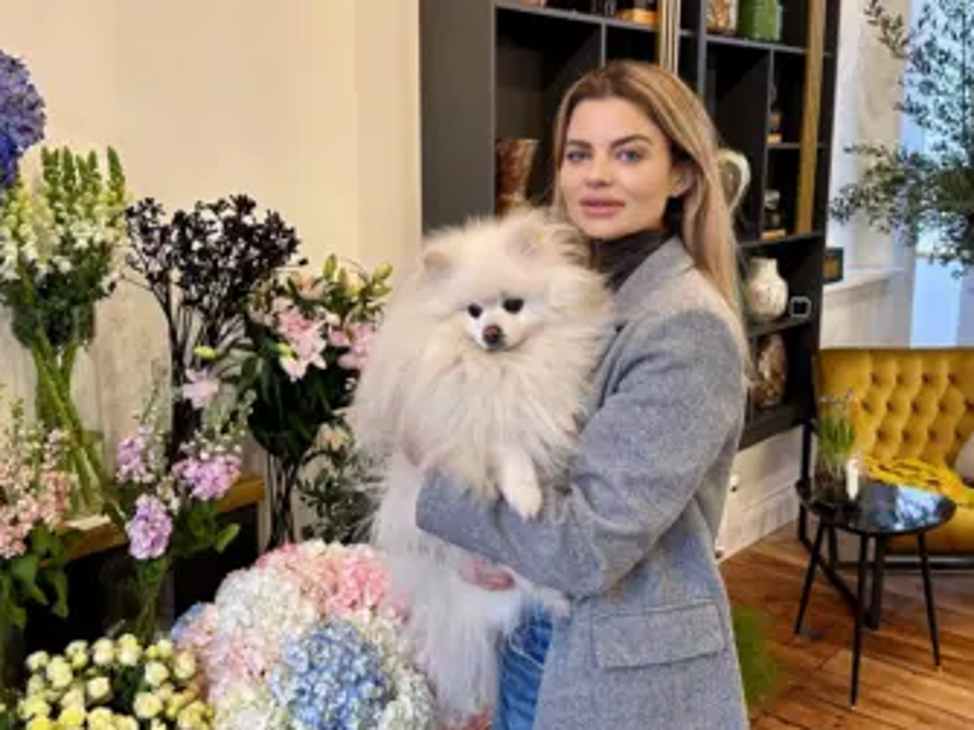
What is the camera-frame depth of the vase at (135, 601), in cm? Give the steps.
Opposite edges: (128, 555), (128, 633)
Physical size across the line of sight ≈ 13.4 cm
Size in pixels = 633 − 555 = 78 px
Focal length ≈ 1020 px
Distance = focal length × physical size ÷ size in pixels = 1020 × 13.4 ÷ 78 = 175.2 cm
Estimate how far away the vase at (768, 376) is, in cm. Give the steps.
Opposite edges: (774, 333), (765, 409)
Physical size across the line of sight ≈ 31.2 cm
Size in pixels = √((774 − 765)² + (409 − 333)²) = 77 px
Distance = focal length × physical size ÷ size in pixels = 1020 × 31.2 ÷ 77 = 413.3 cm
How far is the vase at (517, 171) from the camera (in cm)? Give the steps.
Opposite edges: (516, 138), (516, 207)
Physical size across the line of sight ≈ 18.0 cm
Size in pixels = 207 − 138 = 69 px
Distance = focal length × physical size ÷ size in pixels = 1020 × 18.0 ÷ 69 = 266.1 cm
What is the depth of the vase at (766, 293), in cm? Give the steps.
Opposite edges: (765, 257), (765, 322)
Physical size across the line of sight ≈ 24.4 cm
Size in pixels = 322 − 257 = 65 px
Distance = focal length × physical size ÷ size in pixels = 1020 × 24.4 ÷ 65 = 382.9 cm
